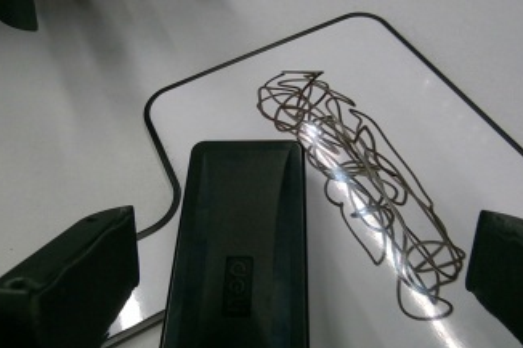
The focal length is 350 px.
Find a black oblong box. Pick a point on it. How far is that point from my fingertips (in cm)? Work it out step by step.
Where the fingertips would meet: pixel (293, 212), depth ≈ 11.2 cm
Black oblong box: pixel (236, 316), depth ≈ 11.6 cm
Ahead = object depth - fingertip depth = 11.6 - 11.2 = 0.4 cm
Right of the fingertips ≈ -1.9 cm
Down from the fingertips ≈ 3.5 cm
Straight-line distance = √(ahead² + right² + down²) = √(0.4² + (-1.9)² + 3.5²) = 4.0 cm
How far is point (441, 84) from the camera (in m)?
0.196
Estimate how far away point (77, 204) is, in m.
0.178
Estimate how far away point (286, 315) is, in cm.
11.6
